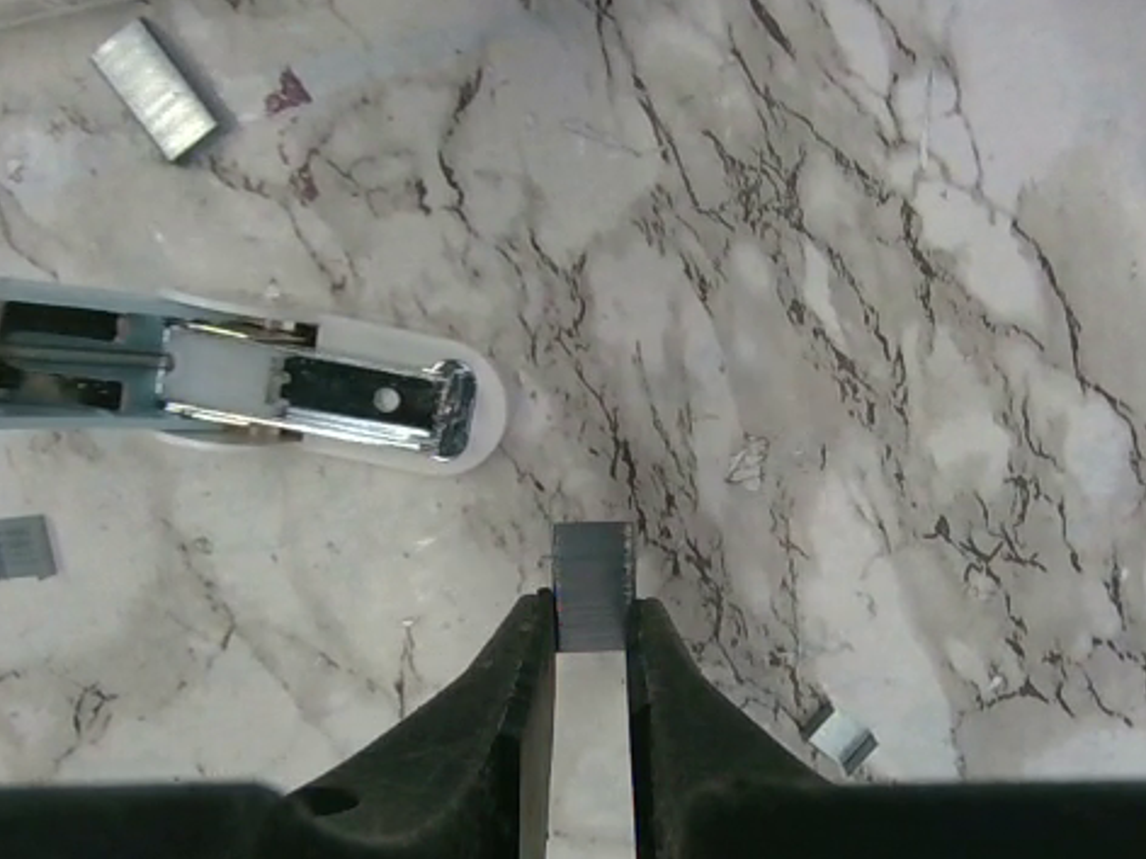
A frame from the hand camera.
i wonder if the staples near (588, 571) is wider than 3 centimeters
Return JSON.
Answer:
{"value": false}
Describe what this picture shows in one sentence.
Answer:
A black two-fingered gripper is at a strip of staples on a marbled surface, with an open stapler and other pieces of staple strip nearby.
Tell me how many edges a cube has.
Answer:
12 edges
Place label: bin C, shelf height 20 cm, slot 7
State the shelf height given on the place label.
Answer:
20 cm
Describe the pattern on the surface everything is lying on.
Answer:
Marble-like, with dark veins
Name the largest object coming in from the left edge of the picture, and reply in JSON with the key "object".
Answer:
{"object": "stapler"}
